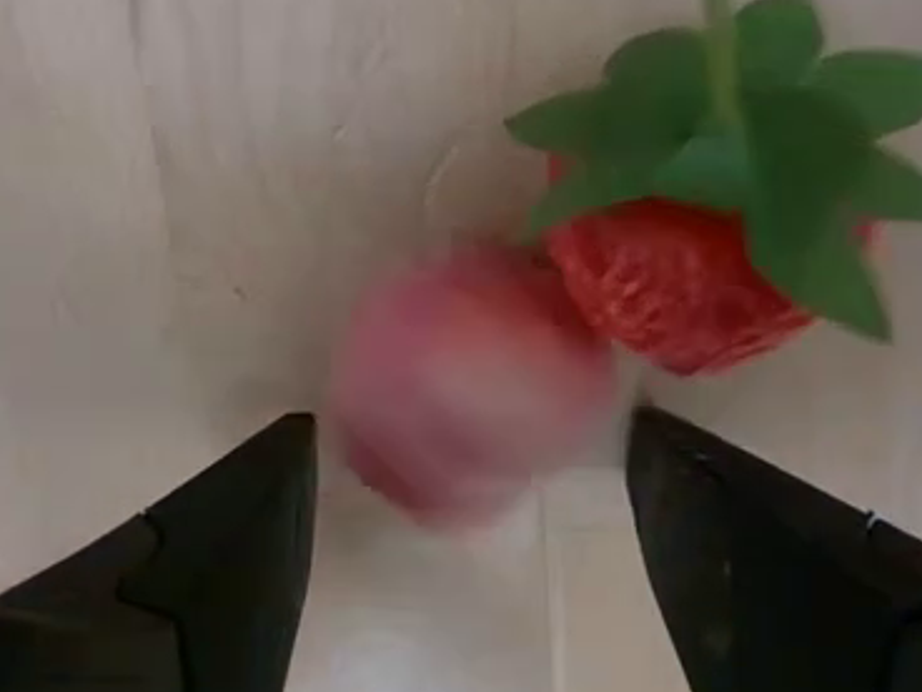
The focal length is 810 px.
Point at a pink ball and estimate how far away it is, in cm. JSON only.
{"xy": [464, 387], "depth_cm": 9.0}
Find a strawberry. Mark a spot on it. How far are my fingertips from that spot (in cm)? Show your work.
Where the fingertips would meet: at (453, 446), depth ≈ 11.0 cm
Strawberry: at (690, 244), depth ≈ 7.4 cm
Ahead = object depth − fingertip depth = 7.4 − 11.0 = -3.6 cm
Right of the fingertips ≈ 1.9 cm
Down from the fingertips ≈ -2.5 cm
Straight-line distance = √(ahead² + right² + down²) = √((-3.6)² + 1.9² + (-2.5)²) = 4.8 cm
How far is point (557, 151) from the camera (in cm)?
8.8
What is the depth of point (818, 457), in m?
0.101
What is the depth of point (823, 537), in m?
0.069
